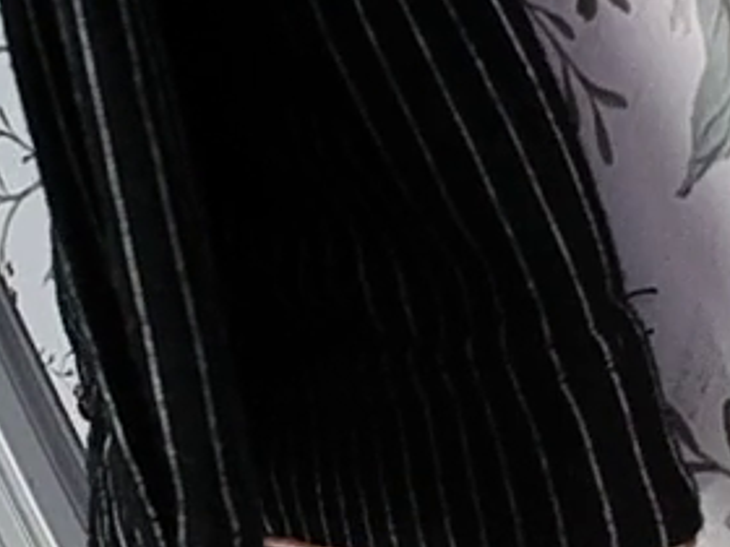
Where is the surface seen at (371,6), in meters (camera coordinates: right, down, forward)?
(0.001, -0.032, 0.105)

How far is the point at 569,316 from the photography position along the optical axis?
0.10 m

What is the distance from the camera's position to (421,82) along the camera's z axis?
0.10 metres

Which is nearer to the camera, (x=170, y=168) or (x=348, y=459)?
(x=170, y=168)

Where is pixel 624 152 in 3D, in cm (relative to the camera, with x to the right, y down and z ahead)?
(3.1, -1.4, 10.2)

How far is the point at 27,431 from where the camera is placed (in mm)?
243

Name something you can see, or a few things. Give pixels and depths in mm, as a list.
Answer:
- cloth (301, 152): 117 mm

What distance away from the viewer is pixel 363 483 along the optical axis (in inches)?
4.49

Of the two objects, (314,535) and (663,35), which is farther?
(314,535)

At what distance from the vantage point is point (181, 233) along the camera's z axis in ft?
0.28

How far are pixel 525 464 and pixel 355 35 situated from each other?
5.6 cm

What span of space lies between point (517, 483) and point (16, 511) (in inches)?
7.72

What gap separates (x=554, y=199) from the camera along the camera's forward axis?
0.334 feet

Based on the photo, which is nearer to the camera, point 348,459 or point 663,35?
point 663,35

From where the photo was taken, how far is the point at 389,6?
0.10 meters

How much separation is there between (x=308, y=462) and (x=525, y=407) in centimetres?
3.2

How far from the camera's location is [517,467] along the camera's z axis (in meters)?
0.10

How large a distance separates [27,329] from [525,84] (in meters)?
0.15
